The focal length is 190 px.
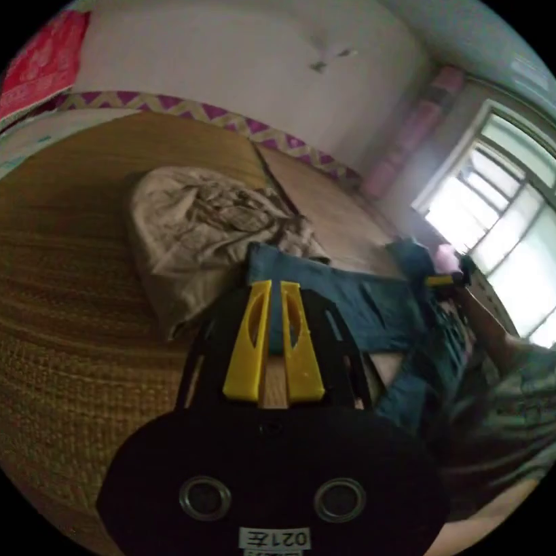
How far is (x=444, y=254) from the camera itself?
3.829 feet

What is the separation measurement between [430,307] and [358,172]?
199.4 centimetres

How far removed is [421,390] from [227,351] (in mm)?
582

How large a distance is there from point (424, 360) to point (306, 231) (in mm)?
550

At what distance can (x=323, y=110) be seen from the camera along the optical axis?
1458 millimetres

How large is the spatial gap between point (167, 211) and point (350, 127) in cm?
222.1

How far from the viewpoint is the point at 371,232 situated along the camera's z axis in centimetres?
113.9

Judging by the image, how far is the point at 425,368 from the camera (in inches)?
17.50

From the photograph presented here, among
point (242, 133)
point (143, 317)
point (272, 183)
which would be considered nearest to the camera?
point (143, 317)

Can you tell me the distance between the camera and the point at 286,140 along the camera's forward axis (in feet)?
5.475

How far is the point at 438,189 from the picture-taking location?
149.0cm

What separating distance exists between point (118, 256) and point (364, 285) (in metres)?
0.661

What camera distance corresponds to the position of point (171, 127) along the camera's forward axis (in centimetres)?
88.8

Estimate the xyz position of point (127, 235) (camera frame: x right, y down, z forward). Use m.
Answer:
(-0.288, -0.083, 0.296)

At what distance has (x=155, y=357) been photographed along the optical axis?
207mm

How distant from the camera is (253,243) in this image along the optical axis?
12.53 inches

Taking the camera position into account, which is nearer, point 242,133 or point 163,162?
point 163,162

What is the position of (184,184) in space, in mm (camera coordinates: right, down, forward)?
(-231, -230, 411)

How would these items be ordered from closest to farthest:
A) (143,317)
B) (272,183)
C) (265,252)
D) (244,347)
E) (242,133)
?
(244,347)
(143,317)
(265,252)
(272,183)
(242,133)

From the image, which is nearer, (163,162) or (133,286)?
(133,286)

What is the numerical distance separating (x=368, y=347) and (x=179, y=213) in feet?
1.720

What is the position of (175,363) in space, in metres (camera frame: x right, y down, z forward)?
(-0.135, 0.112, 0.216)

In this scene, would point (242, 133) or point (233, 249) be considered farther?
point (242, 133)
